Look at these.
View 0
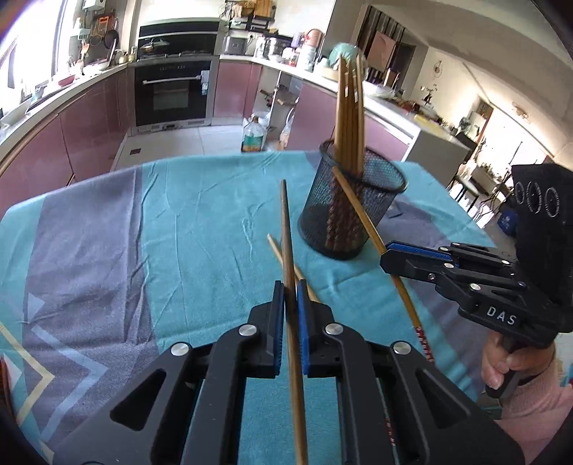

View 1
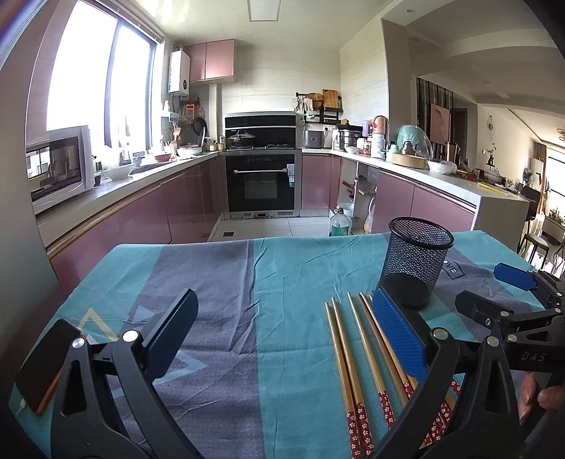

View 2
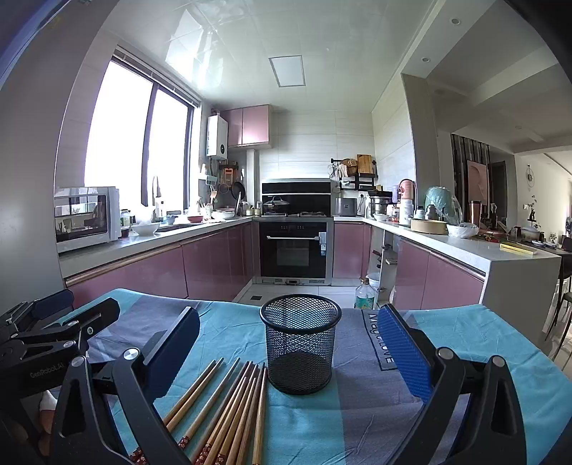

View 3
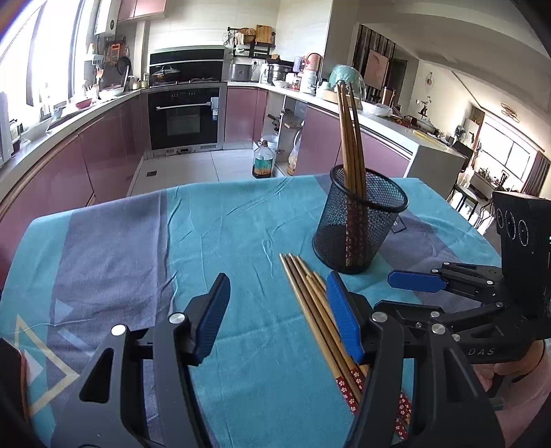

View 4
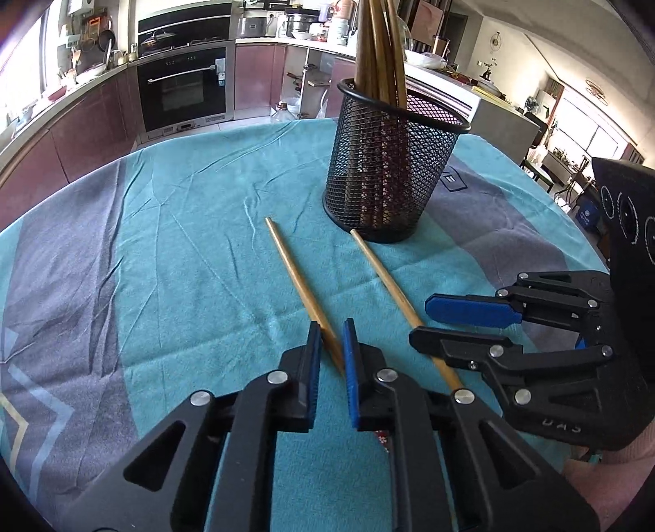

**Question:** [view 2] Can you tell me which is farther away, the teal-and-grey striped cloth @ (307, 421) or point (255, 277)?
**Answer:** Point (255, 277).

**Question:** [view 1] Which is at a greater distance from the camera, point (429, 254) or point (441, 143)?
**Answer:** Point (441, 143).

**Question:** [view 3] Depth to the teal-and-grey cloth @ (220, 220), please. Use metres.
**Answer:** 0.267 m.

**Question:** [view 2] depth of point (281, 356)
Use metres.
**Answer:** 0.215 m.

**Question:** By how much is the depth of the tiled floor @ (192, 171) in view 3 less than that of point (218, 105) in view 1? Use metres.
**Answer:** 0.592 m.

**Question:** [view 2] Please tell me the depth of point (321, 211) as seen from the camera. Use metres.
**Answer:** 2.780 m.

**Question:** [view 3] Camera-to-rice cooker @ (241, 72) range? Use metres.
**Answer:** 1.876 m.

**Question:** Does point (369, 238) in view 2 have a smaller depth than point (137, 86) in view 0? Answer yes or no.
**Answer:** No.

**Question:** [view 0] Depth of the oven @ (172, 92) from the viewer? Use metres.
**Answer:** 1.612 m.

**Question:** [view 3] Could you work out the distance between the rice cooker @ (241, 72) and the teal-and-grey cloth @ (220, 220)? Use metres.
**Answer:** 2.321 m.

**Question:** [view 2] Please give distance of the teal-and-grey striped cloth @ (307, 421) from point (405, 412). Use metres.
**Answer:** 0.108 m.

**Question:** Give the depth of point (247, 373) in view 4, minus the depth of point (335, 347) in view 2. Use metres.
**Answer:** -0.195 m.

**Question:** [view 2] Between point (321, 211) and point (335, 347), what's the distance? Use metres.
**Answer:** 2.577 m.

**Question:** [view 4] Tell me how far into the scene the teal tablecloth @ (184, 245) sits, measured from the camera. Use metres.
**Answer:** 0.150 m.

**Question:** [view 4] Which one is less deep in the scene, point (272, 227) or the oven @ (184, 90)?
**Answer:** Point (272, 227).

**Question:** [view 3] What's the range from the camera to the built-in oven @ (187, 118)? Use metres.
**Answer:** 1.912 m.

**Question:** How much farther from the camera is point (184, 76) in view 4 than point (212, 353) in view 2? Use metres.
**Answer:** 1.068 m.

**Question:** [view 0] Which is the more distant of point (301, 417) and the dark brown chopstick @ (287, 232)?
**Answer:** The dark brown chopstick @ (287, 232).

